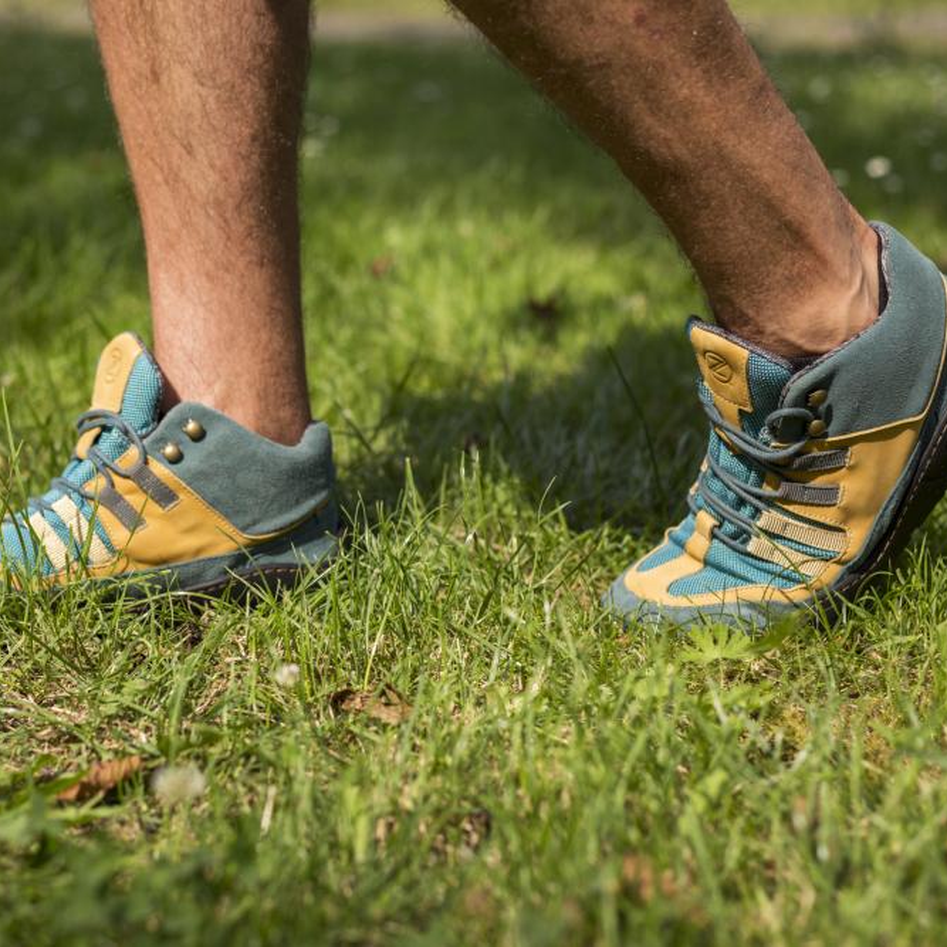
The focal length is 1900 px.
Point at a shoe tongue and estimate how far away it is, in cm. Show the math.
Location: (124, 392)
Endpoints: (107, 453), (137, 335)
Span in the image = sqrt((137 - 107)**2 + (453 - 335)**2) = 122 px
True span ~ 7.0 cm
Distance from the camera = focal length * true span / span in the image = 1900 * 7.0 / 122 = 109.0 cm
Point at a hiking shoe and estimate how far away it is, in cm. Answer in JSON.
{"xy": [127, 511], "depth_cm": 109.4}
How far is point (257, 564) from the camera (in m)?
1.112
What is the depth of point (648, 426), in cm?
135.0
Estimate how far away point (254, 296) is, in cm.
109.9
